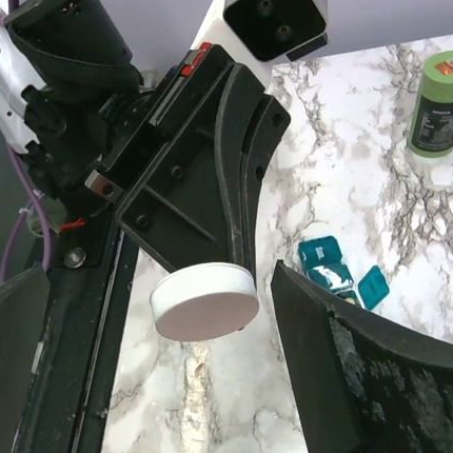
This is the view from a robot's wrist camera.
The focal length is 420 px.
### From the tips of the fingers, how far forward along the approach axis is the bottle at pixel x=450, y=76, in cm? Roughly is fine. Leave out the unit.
28

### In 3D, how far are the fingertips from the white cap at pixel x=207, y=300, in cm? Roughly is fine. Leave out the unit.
2

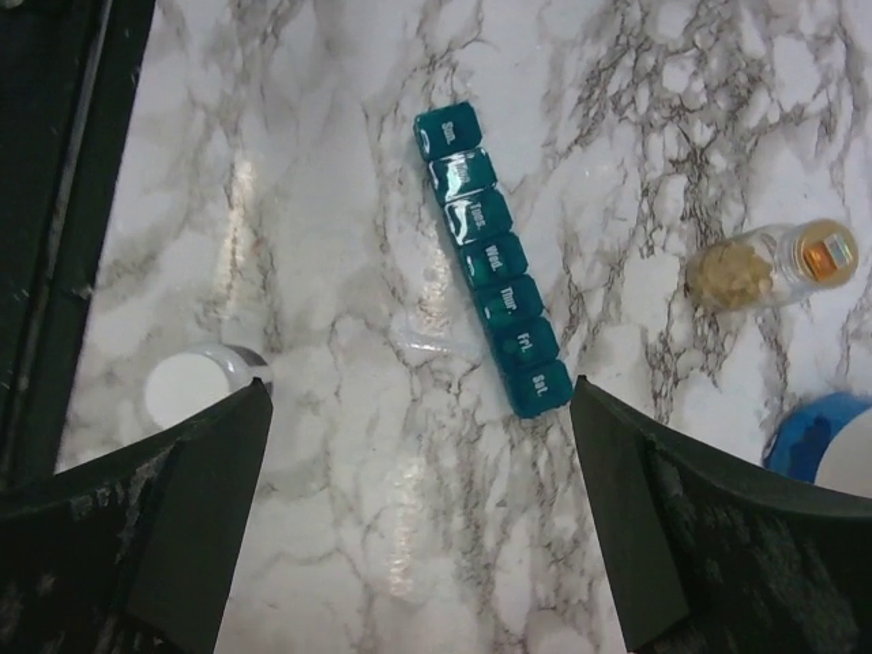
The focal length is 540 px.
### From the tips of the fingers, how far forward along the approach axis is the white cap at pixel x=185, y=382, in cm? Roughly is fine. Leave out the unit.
6

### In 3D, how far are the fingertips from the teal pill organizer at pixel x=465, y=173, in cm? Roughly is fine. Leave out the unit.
22

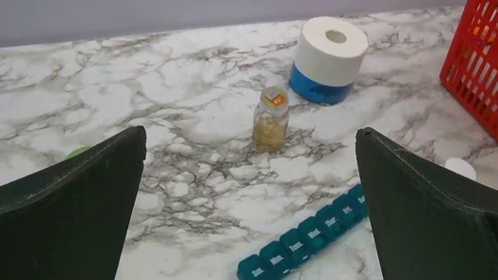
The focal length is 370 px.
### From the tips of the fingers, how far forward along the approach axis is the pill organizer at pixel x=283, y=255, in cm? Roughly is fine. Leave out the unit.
4

